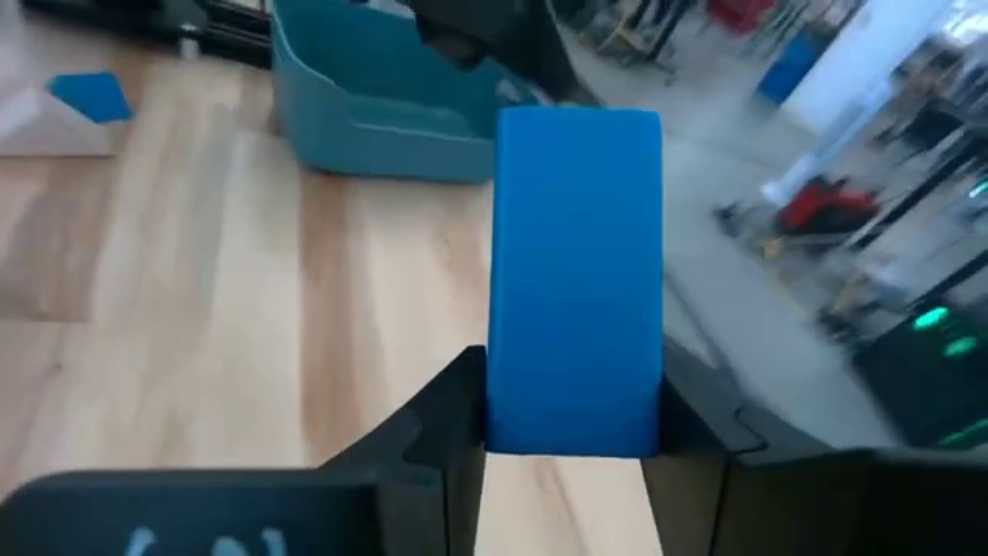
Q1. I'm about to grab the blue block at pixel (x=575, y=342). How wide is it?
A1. about 2.9cm

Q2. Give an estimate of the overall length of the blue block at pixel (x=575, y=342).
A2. about 5.9cm

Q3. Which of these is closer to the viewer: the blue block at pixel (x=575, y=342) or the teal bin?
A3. the blue block

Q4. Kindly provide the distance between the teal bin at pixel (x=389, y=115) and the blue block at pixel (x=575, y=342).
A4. about 44.0cm

